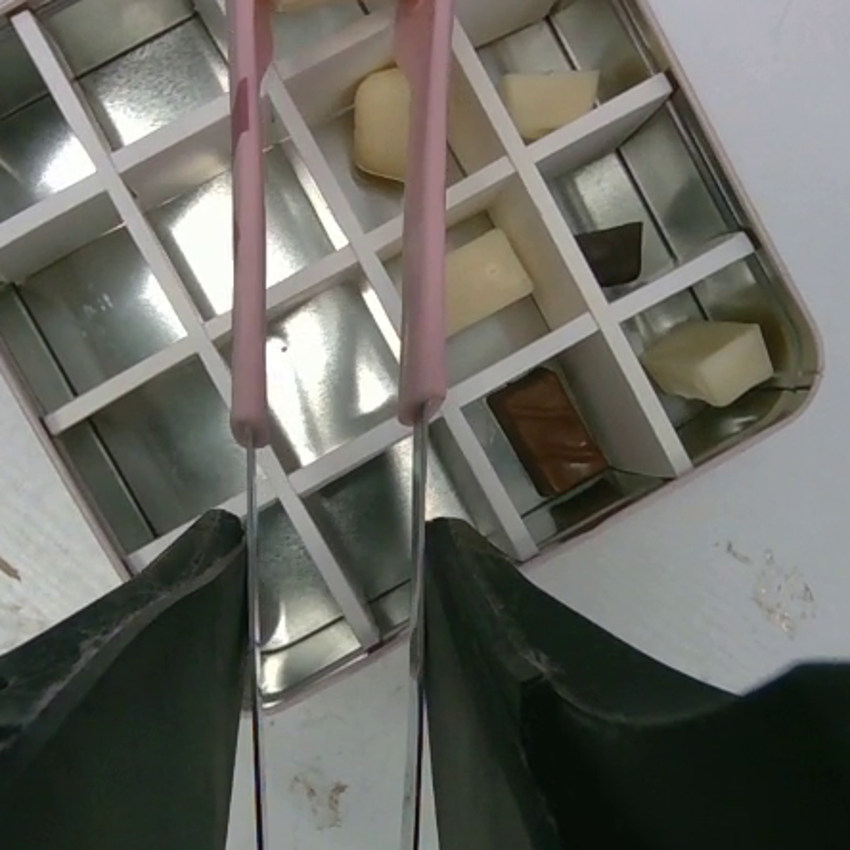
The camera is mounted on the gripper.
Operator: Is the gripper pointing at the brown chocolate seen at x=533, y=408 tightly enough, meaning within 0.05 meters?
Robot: no
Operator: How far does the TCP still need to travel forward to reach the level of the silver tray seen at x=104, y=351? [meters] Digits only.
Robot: 0.097
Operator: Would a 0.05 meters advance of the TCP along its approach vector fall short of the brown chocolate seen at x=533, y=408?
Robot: yes
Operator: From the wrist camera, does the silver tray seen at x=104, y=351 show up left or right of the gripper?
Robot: left
